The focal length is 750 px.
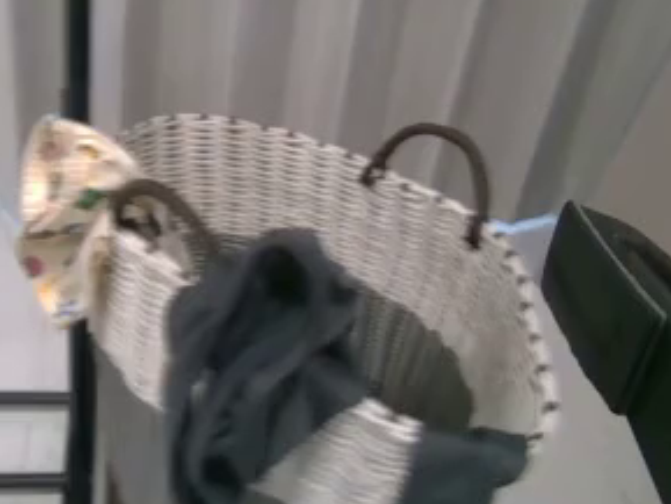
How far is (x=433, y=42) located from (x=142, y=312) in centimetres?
100.5

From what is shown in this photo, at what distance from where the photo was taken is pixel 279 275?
1.524 ft

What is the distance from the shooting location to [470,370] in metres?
0.689

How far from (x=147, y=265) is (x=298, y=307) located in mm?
139

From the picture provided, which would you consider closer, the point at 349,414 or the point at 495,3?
the point at 349,414

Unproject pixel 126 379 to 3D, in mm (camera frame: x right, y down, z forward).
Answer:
(-172, 105, 597)

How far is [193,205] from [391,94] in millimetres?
700

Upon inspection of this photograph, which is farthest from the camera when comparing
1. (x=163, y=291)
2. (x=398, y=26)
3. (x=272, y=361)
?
(x=398, y=26)

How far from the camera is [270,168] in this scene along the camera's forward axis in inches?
33.58

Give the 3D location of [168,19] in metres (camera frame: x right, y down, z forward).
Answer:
(-0.290, -0.400, 1.260)

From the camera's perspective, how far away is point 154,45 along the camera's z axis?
1.274 metres

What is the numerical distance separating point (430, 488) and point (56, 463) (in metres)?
0.619

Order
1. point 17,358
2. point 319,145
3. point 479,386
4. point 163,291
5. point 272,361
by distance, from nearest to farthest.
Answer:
point 272,361 → point 163,291 → point 479,386 → point 319,145 → point 17,358

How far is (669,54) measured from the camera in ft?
4.512

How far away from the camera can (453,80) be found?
4.726 feet

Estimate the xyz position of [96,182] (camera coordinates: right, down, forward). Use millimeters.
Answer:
(-183, -53, 550)

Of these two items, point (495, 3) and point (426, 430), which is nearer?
point (426, 430)

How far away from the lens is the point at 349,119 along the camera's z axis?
56.50 inches

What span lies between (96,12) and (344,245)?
687mm

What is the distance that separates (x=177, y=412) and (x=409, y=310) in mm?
356

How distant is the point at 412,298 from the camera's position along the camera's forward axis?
2.524 feet

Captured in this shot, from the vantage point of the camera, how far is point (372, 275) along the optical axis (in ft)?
2.656
